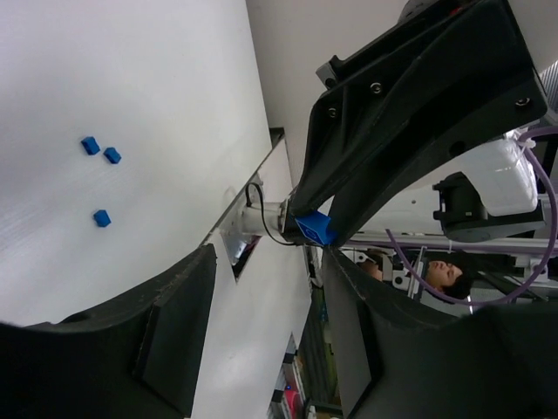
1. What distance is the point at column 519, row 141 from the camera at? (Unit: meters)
0.352m
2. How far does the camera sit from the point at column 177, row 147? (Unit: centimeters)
47.4cm
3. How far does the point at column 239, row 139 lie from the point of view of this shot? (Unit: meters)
0.661m
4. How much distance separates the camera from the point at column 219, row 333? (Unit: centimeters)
58.1cm
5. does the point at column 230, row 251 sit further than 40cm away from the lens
yes
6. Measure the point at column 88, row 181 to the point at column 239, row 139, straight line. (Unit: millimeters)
359mm
